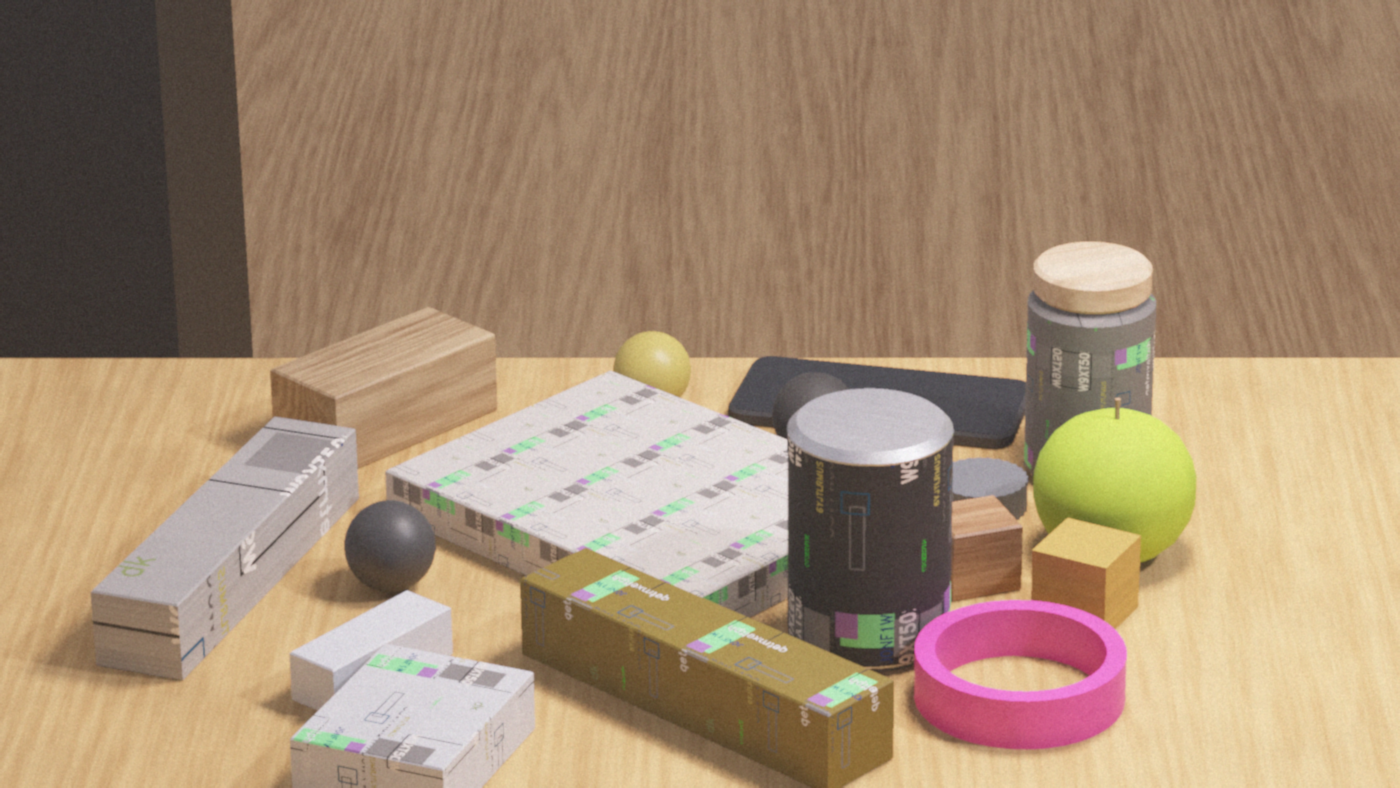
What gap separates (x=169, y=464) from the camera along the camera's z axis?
2100 millimetres

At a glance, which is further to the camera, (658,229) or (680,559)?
(658,229)

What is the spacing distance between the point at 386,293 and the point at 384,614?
213.6 cm

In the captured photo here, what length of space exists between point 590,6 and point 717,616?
2933mm

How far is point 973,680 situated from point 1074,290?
0.221 metres

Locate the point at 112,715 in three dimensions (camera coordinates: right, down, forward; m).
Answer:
(-0.260, 0.142, 1.870)

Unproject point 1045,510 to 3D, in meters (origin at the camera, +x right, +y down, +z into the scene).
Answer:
(0.161, 0.054, 1.972)

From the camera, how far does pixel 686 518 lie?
6.514 feet

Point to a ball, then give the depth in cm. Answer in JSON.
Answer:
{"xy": [655, 362], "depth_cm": 212.8}

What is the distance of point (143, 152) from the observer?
3.159 meters

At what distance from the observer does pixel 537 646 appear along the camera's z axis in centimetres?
190.7

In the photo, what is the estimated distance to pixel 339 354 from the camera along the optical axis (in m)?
2.112

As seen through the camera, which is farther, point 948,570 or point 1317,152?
point 1317,152

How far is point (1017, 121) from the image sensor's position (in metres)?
4.411

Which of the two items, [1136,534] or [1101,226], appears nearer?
[1136,534]

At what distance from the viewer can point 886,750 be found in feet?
5.977

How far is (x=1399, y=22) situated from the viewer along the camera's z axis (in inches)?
183.83

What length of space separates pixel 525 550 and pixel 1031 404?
0.262 meters
